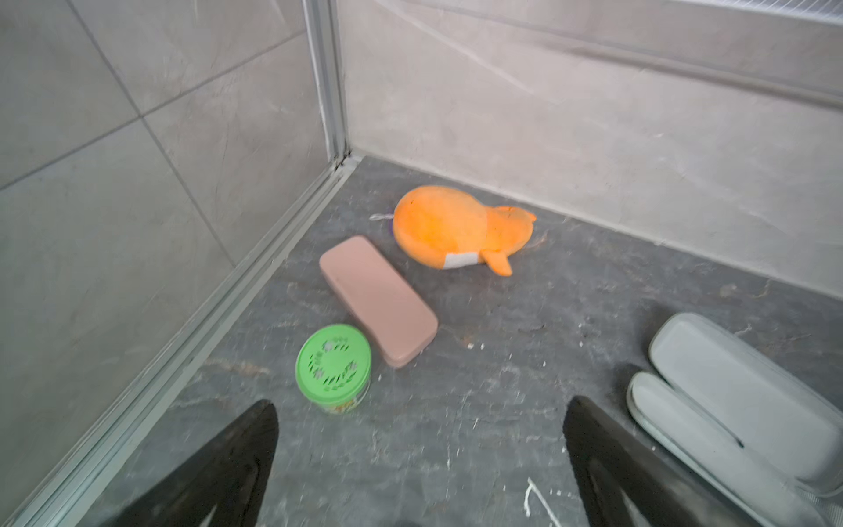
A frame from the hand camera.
Must the end effector translate rightward to align with the orange plush whale @ x=457, y=229? (yes/no)
Answer: yes
How far apart are the jaw tips and the green-lidded tub @ x=333, y=365 in cm?
Answer: 20.1 centimetres
How much further along its pointing direction must the tool tip go to reach the level of the pink oblong case @ x=376, y=300 in cm?
Answer: 21.9 centimetres
Is the pink oblong case @ x=376, y=300 right of the gripper or left of it?
Answer: left
How far away along the pointing direction is the orange plush whale @ x=457, y=229 from the gripper fingertips in cm?
Answer: 26.8 centimetres
